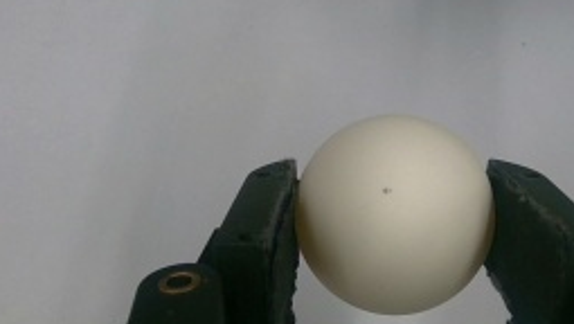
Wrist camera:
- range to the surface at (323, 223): 7.8 centimetres
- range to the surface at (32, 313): 20.9 centimetres
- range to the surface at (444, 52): 22.8 centimetres
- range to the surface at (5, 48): 26.8 centimetres
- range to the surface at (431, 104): 21.9 centimetres
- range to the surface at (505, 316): 17.8 centimetres
